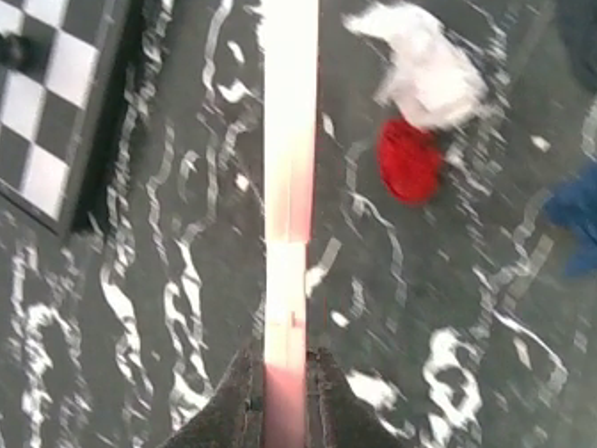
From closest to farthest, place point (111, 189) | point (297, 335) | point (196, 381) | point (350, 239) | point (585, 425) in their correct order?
point (297, 335), point (585, 425), point (350, 239), point (196, 381), point (111, 189)

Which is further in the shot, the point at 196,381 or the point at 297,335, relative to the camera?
the point at 196,381

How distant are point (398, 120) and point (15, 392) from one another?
351 mm

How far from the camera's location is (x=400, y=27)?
0.301m

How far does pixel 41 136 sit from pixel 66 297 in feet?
0.348

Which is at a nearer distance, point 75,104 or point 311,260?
point 311,260

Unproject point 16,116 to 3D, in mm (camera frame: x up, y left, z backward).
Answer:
(67, 178, -443)

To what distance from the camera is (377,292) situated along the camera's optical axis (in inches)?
13.14

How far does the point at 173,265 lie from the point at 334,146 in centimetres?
12.6

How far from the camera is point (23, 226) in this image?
47.9 centimetres

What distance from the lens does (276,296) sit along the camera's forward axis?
12.7cm

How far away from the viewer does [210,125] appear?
385mm

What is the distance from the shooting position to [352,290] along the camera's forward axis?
34.1cm

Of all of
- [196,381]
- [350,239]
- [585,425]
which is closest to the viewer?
[585,425]

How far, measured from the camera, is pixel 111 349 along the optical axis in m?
0.437

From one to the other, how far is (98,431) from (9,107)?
21.6cm

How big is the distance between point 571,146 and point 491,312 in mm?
77

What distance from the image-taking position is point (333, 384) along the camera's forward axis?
0.120 m

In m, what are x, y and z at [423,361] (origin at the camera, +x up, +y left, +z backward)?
(-0.064, -0.058, -0.322)

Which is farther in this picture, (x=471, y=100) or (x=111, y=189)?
(x=111, y=189)

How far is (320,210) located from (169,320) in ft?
0.405

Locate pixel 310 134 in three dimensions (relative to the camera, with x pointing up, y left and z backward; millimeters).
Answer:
(17, -2, -132)

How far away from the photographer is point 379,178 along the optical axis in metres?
0.331
